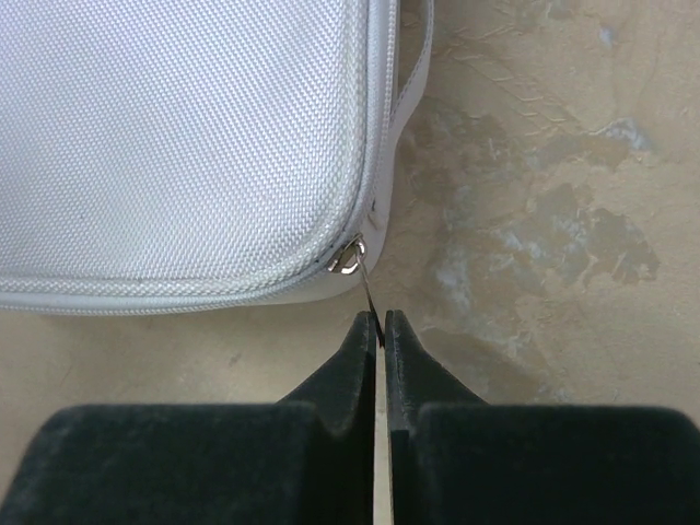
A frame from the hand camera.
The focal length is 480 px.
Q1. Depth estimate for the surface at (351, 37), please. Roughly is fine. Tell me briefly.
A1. The camera is separated from the surface at (351, 37) by 0.13 m.

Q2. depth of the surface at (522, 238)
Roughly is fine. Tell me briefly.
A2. In this image, the depth of the surface at (522, 238) is roughly 0.21 m.

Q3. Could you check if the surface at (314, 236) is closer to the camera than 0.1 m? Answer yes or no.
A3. no

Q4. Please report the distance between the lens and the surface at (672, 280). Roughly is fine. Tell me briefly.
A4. The estimated depth of the surface at (672, 280) from the camera is 0.20 m.

